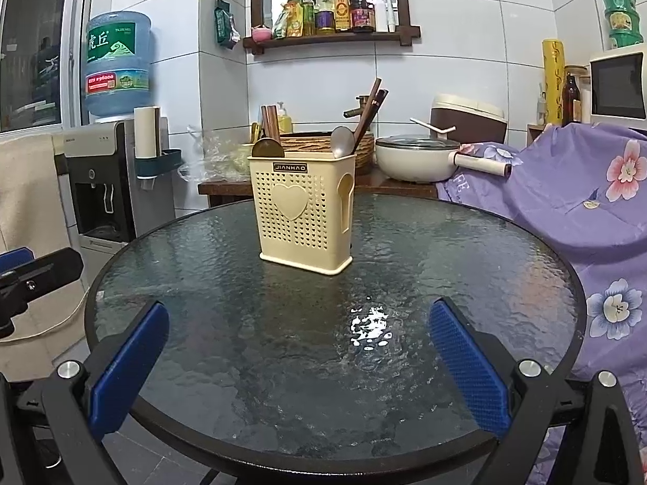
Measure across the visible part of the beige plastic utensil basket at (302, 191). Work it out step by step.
Physical size: about 13.8 cm
Opposite edges: (255, 211), (351, 214)
Size in the image = sqrt((351 - 255)^2 + (214 - 211)^2) = 96 px
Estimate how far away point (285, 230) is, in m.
0.455
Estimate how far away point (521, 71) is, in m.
1.069
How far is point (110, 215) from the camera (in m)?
1.022
